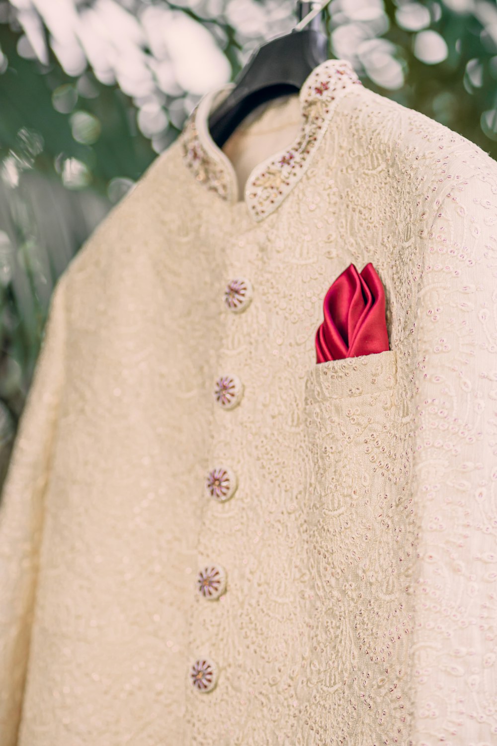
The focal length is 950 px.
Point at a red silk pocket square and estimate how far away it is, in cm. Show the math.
Location: (353, 316)
Endpoints: (340, 357), (370, 262)
Apparent size = sqrt((370 - 340)^2 + (357 - 262)^2) = 100 px
Real size ≈ 8.5 cm
Distance from the camera = focal length * real size / apparent size = 950 * 8.5 / 100 = 80.8 cm
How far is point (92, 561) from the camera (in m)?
1.012
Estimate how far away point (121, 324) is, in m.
1.059
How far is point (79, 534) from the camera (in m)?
1.024
